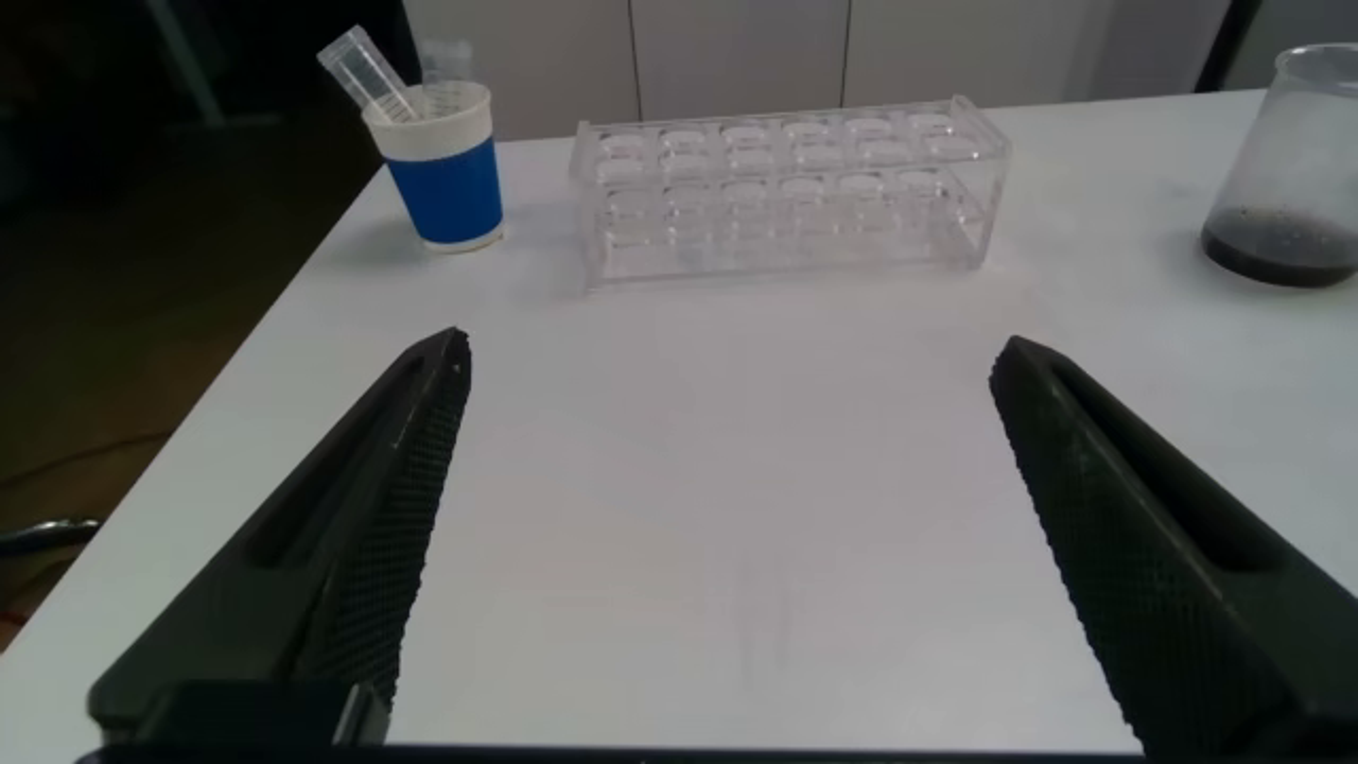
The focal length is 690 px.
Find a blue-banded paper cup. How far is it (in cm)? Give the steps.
Pixel: (436, 149)
Endpoints: (430, 118), (462, 250)
Apparent size = √((462 - 430)² + (250 - 118)²) = 136 px
Physical size ≈ 8.8 cm
Distance = focal length · physical size / apparent size = 690 · 8.8 / 136 = 44.6 cm
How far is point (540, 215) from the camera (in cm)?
49.6
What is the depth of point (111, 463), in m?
1.464
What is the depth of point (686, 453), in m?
0.307
